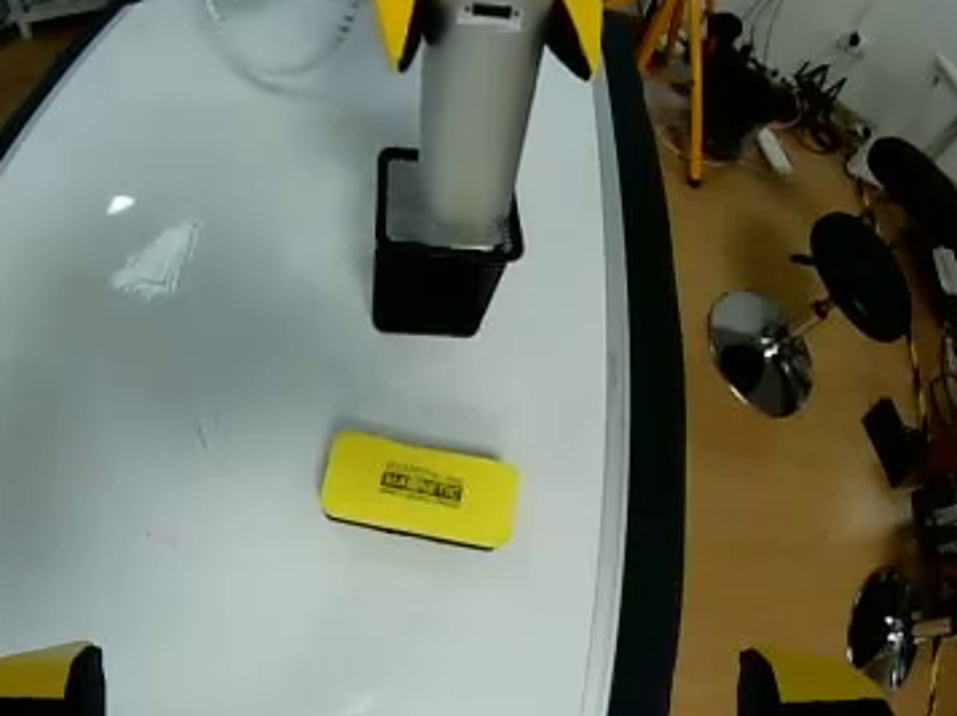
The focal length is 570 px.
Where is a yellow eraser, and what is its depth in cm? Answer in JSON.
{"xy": [392, 486], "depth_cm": 31.4}
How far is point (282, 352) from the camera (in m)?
0.36
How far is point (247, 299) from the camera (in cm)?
37.6
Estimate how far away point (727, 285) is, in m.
1.44
